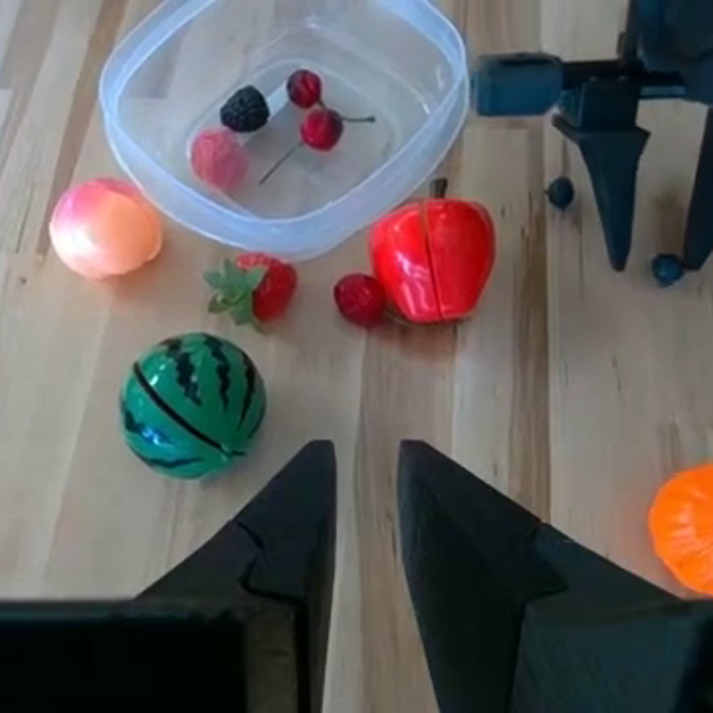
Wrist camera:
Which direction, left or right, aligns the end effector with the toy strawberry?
Left
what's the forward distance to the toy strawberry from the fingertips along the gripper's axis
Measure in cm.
20.2 cm
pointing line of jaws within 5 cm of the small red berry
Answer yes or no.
Yes
